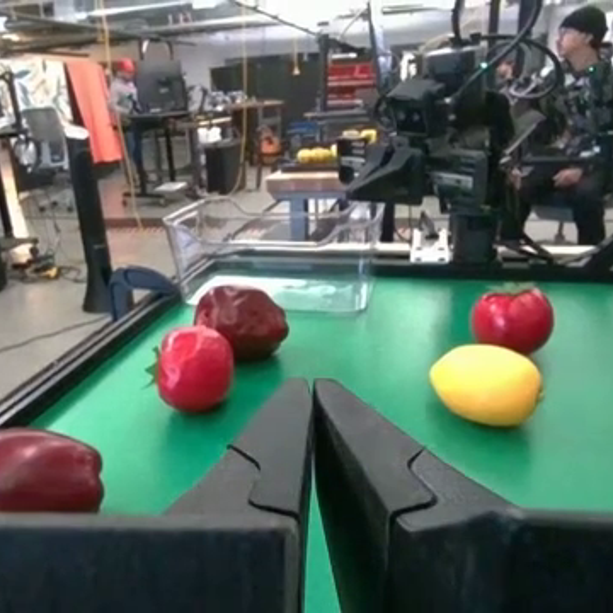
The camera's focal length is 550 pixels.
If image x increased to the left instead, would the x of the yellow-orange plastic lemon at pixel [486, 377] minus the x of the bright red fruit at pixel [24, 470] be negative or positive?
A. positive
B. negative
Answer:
B
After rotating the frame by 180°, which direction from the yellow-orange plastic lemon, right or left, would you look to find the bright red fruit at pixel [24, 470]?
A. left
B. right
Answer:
B
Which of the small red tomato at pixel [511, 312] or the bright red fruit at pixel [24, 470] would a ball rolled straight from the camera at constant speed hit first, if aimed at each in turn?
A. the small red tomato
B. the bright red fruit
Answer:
B
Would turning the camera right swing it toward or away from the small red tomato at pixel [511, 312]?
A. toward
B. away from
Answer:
A
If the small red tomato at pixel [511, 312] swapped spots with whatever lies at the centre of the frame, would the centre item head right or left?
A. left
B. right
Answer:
B
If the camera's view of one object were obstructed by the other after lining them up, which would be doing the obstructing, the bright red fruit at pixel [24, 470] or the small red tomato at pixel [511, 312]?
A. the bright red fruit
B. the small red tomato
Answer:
A
